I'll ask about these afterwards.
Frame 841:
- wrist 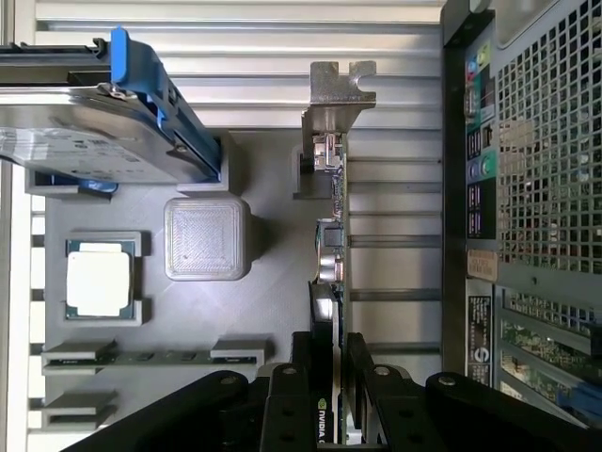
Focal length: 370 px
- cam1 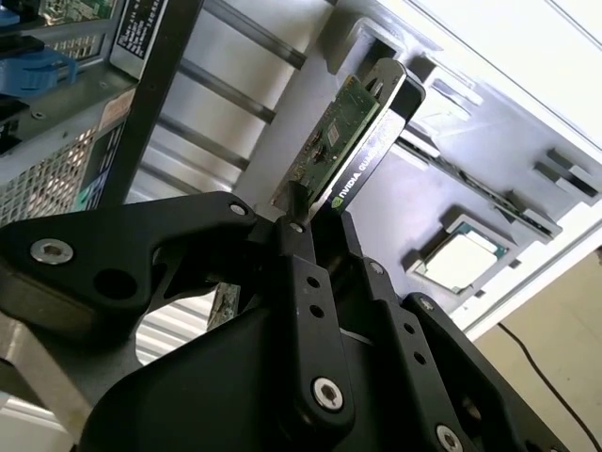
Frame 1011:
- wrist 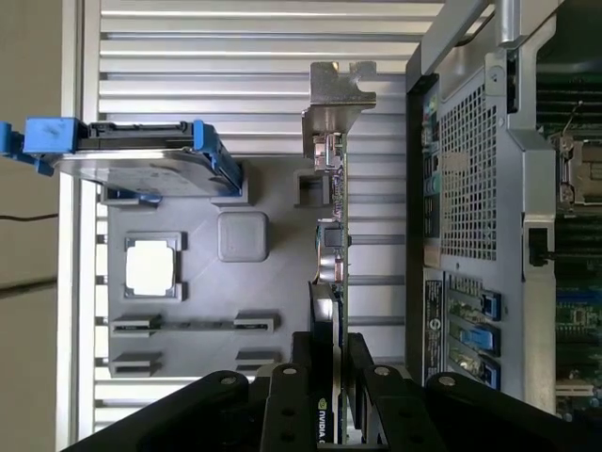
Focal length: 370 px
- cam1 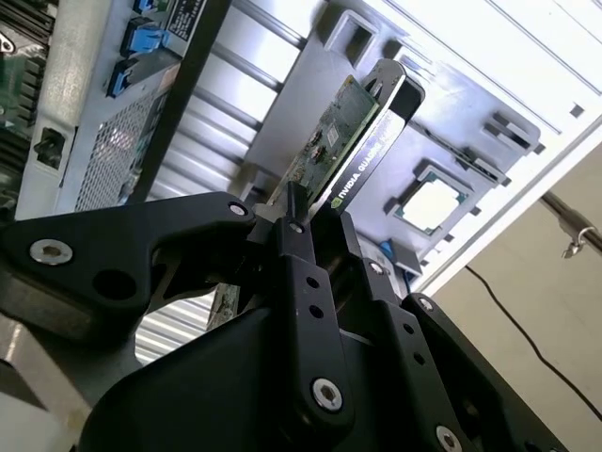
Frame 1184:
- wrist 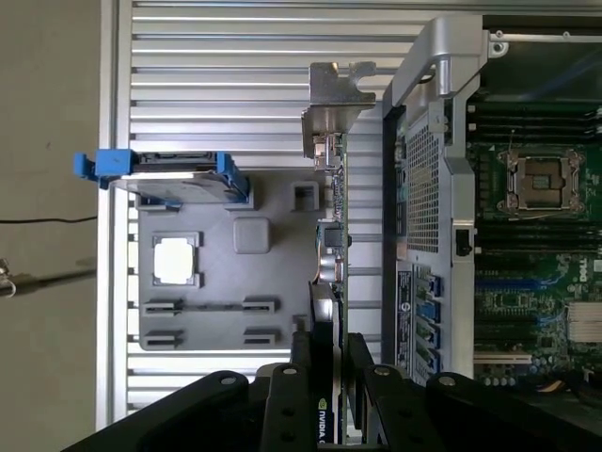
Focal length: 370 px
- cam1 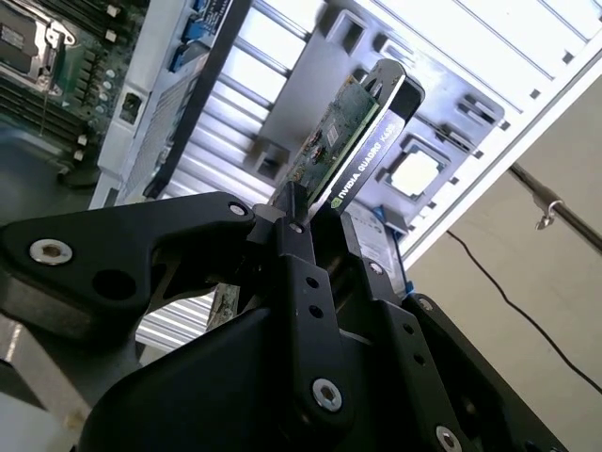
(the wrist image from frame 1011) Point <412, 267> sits 340 mm from the camera.
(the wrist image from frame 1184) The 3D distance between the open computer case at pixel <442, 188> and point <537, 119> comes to 229 mm.
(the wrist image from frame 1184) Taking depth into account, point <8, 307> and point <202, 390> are 1499 mm apart.
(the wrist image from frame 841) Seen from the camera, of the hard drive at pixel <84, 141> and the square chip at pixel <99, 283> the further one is the square chip.
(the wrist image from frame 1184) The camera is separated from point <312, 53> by 441 mm.
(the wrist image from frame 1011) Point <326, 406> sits 153 mm from the camera.
